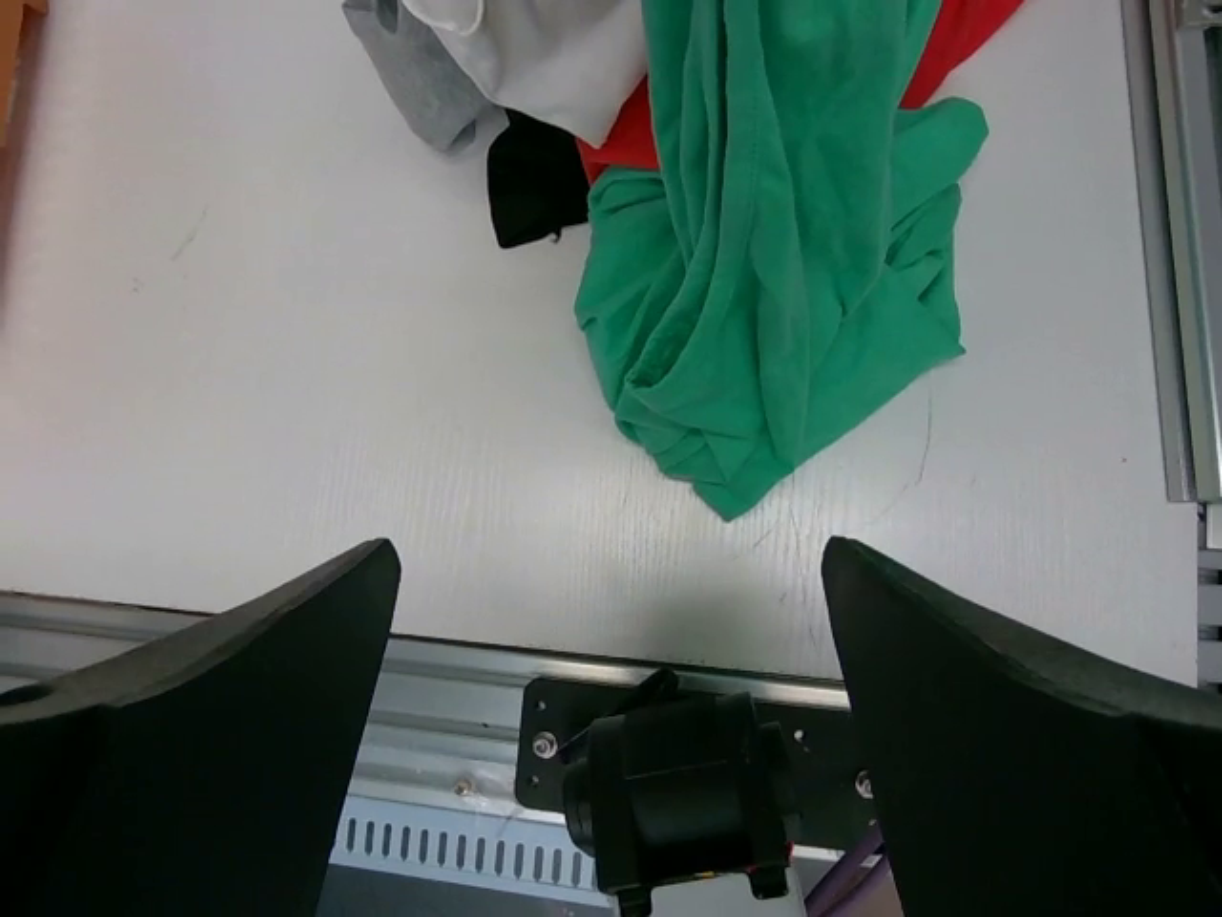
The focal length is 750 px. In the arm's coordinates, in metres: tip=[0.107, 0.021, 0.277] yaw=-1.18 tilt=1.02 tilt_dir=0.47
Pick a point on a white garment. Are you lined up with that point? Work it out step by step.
White garment: at (562, 62)
Going straight down, the gripper lands at: (671, 565)
Offset right in the picture ≈ -0.040 m
Offset up in the picture ≈ 0.222 m
Picture right, in the arm's axes = (cos(yaw), sin(yaw)) = (cos(-1.18), sin(-1.18)) = (0.381, -0.925)
Picture up, in the arm's axes = (-sin(yaw), cos(yaw)) = (0.925, 0.381)
Move = offset right * picture right + offset up * picture up = -0.040 * (0.381, -0.925) + 0.222 * (0.925, 0.381) = (0.190, 0.122) m
New position = tip + move = (0.107, 0.021) + (0.190, 0.122) = (0.297, 0.143) m
Distance to move = sqrt(0.190^2 + 0.122^2) = 0.226 m
Lined up (within 0.02 m)? 0.226 >= 0.02, so no
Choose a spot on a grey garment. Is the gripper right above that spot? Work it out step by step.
Grey garment: at (440, 100)
Going straight down, the gripper lands at: (671, 565)
Offset right in the picture ≈ -0.128 m
Offset up in the picture ≈ 0.264 m
Picture right, in the arm's axes = (cos(yaw), sin(yaw)) = (cos(-1.18), sin(-1.18)) = (0.381, -0.925)
Picture up, in the arm's axes = (-sin(yaw), cos(yaw)) = (0.925, 0.381)
Move = offset right * picture right + offset up * picture up = -0.128 * (0.381, -0.925) + 0.264 * (0.925, 0.381) = (0.195, 0.219) m
New position = tip + move = (0.107, 0.021) + (0.195, 0.219) = (0.302, 0.240) m
Distance to move = sqrt(0.195^2 + 0.219^2) = 0.293 m
Lined up (within 0.02 m)? 0.293 >= 0.02, so no
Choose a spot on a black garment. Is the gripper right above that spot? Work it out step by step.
Black garment: at (537, 176)
Going straight down, the gripper lands at: (671, 565)
Offset right in the picture ≈ -0.075 m
Offset up in the picture ≈ 0.225 m
Picture right, in the arm's axes = (cos(yaw), sin(yaw)) = (cos(-1.18), sin(-1.18)) = (0.381, -0.925)
Picture up, in the arm's axes = (-sin(yaw), cos(yaw)) = (0.925, 0.381)
Move = offset right * picture right + offset up * picture up = -0.075 * (0.381, -0.925) + 0.225 * (0.925, 0.381) = (0.180, 0.155) m
New position = tip + move = (0.107, 0.021) + (0.180, 0.155) = (0.287, 0.176) m
Distance to move = sqrt(0.180^2 + 0.155^2) = 0.238 m
Lined up (within 0.02 m)? 0.238 >= 0.02, so no
